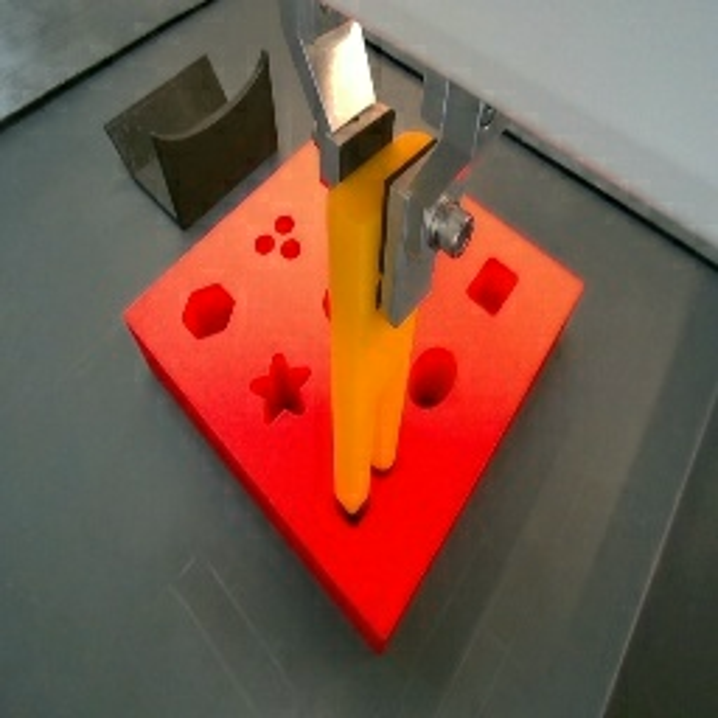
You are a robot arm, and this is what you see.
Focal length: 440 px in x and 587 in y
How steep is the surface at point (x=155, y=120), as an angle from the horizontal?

~57°

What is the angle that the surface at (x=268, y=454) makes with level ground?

~1°

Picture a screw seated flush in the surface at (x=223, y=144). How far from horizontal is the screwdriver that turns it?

~2°

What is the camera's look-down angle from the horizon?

~57°

